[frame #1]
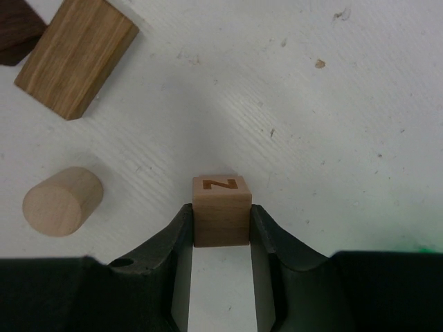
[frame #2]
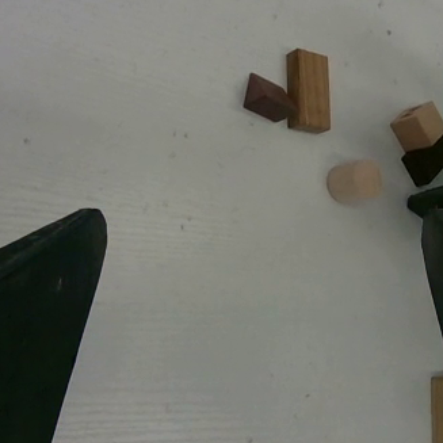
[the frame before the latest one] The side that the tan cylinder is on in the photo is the left.
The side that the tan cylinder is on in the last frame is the right.
